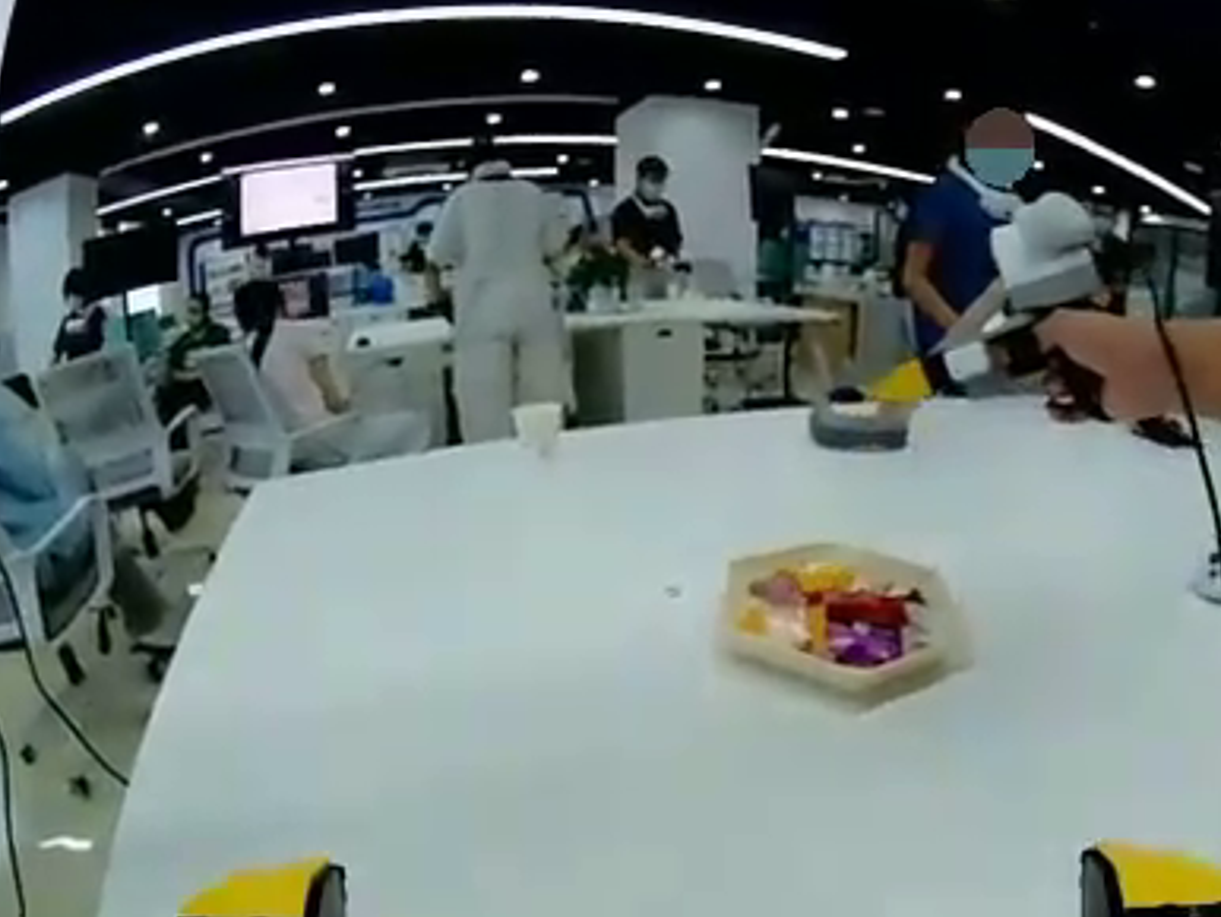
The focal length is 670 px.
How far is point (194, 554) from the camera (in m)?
2.144
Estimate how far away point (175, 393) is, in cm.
273.4
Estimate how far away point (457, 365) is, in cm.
228.7
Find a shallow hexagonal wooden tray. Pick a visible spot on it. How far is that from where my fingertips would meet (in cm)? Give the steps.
Where the fingertips would meet: at (688, 810), depth ≈ 12.4 cm
Shallow hexagonal wooden tray: at (947, 652), depth ≈ 52.5 cm
Ahead = object depth - fingertip depth = 52.5 - 12.4 = 40.1 cm
Right of the fingertips ≈ 20.6 cm
Down from the fingertips ≈ 3.3 cm
Total distance = √(ahead² + right² + down²) = √(40.1² + 20.6² + 3.3²) = 45.2 cm
